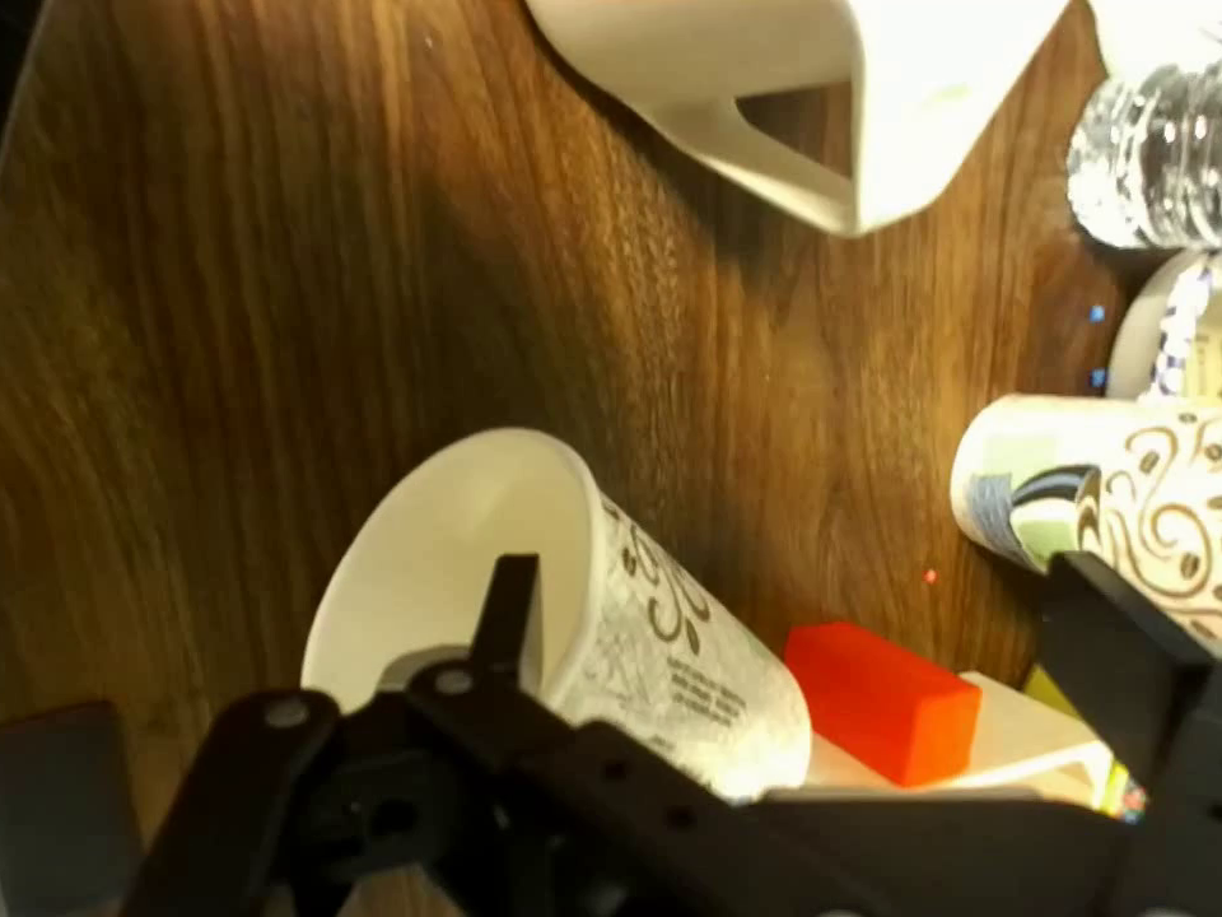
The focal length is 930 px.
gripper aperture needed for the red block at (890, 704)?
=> That'd be about 0.038 meters.
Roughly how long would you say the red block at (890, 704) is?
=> Around 0.066 meters, longest side.
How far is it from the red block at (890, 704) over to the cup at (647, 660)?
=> They're about 0.132 meters apart.
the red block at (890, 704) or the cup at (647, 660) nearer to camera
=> The closer one is the cup.
